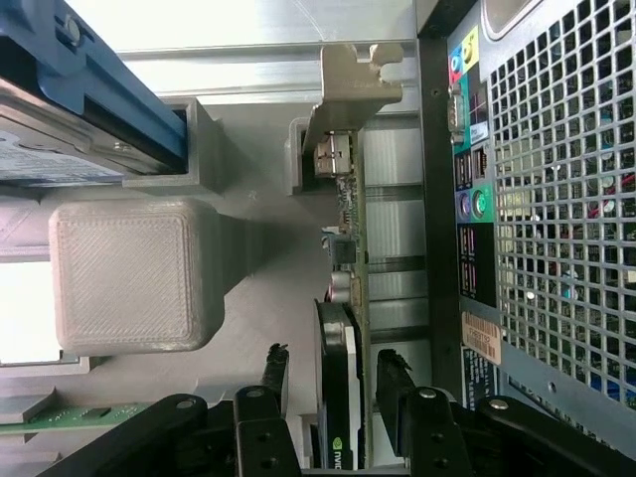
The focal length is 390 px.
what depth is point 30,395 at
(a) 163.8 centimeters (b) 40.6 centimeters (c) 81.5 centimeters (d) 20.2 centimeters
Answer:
(d)
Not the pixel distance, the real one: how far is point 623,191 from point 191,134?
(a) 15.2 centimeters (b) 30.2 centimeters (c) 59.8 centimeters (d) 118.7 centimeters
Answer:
(a)
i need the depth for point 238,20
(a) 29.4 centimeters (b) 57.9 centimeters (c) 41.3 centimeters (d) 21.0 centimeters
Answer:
(d)
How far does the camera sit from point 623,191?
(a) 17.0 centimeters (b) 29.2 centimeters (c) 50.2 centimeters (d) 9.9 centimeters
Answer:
(d)
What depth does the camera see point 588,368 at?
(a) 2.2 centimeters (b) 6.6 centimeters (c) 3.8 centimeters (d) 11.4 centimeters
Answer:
(d)
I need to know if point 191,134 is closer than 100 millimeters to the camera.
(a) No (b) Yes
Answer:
(a)
